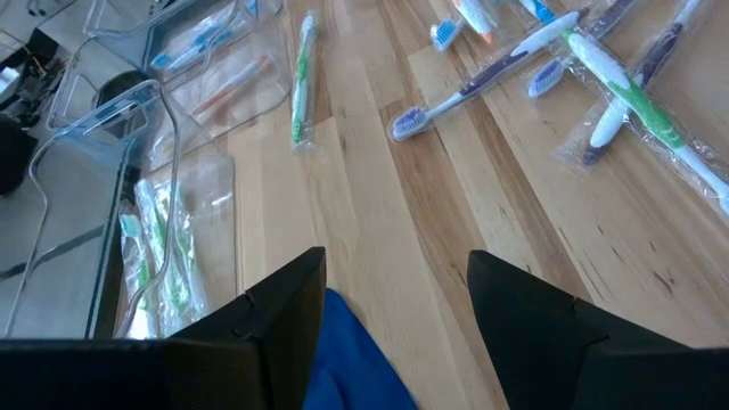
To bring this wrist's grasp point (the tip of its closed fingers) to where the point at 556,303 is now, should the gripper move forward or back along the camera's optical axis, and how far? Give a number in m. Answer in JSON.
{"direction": "back", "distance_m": 0.038}

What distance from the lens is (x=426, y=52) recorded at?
0.355 meters

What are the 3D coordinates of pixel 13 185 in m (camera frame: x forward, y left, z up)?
(2.775, 2.693, 0.177)

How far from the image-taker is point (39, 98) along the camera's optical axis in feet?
11.004

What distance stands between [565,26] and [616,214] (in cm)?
16.5

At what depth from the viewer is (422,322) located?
0.806 feet

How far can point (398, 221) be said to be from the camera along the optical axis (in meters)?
0.287

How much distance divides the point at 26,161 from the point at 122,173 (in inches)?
135.42

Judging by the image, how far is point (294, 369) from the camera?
0.244 ft

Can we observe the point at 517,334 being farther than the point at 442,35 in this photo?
No

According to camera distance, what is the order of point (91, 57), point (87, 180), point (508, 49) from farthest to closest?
point (91, 57) > point (87, 180) > point (508, 49)

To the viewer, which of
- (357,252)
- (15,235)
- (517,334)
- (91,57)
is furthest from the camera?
(15,235)

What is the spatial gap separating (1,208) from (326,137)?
3.573 m

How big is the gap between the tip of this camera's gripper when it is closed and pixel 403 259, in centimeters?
16.4

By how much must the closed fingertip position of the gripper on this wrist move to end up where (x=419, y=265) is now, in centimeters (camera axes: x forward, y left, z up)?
(15.4, -2.8, -2.2)

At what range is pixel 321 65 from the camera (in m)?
0.415

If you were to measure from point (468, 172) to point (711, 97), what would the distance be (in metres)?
0.156

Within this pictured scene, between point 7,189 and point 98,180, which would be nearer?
point 98,180

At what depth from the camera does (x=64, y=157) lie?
1.321 feet

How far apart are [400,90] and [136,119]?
27.1 cm

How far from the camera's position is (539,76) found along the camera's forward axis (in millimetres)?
280

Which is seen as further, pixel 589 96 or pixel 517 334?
pixel 589 96

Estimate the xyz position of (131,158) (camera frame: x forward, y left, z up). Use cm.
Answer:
(45.4, 29.2, 6.1)

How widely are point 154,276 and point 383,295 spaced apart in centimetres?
23.3

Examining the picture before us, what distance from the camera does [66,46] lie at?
137.92 inches

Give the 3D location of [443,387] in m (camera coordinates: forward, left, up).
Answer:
(0.223, -0.047, -0.109)

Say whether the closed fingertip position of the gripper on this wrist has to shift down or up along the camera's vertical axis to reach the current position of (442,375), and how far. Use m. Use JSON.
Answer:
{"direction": "down", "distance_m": 0.084}
